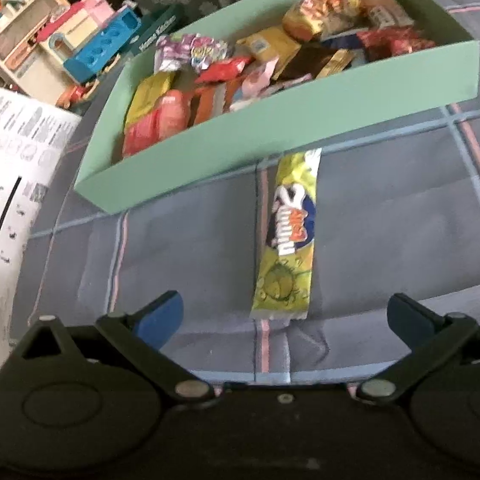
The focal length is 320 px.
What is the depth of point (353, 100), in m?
0.217
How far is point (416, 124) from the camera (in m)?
0.223
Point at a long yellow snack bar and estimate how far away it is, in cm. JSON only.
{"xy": [284, 277], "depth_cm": 19.3}
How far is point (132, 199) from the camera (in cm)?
29.1
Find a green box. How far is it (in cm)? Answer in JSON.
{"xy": [398, 86], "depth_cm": 20.6}
